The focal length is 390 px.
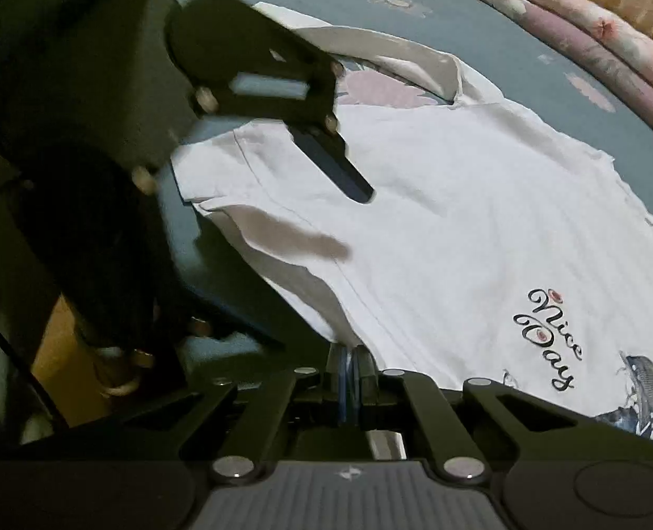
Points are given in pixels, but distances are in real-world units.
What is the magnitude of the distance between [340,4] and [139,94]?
626 millimetres

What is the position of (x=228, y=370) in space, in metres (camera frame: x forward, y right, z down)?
(0.184, -0.049, 0.052)

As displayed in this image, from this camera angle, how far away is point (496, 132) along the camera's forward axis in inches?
15.06

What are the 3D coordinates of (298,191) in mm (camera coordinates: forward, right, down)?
(269, -20, -51)

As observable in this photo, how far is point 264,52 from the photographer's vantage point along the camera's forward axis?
0.483ft

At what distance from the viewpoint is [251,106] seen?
15.1 centimetres

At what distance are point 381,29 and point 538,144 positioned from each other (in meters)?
0.317

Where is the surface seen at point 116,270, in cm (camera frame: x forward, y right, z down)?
(13.0, -7.8, 0.2)

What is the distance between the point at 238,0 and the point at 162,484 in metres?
0.169

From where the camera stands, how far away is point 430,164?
12.53 inches

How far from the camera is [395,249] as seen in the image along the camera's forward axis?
0.828ft

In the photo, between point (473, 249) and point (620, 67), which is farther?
point (620, 67)

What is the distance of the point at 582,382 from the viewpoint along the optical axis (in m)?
0.211

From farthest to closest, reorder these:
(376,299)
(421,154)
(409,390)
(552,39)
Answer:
(552,39)
(421,154)
(376,299)
(409,390)

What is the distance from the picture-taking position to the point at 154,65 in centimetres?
12.1

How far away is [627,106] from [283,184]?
39.58 inches

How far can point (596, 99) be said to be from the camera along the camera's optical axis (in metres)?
0.628

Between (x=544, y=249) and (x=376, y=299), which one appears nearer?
(x=376, y=299)

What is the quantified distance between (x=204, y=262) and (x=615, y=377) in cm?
29.1

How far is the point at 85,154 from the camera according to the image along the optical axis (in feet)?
0.369

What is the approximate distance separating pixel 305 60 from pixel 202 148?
5.69 inches

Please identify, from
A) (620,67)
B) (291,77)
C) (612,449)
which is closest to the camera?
(612,449)

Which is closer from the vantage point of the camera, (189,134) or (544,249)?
(189,134)
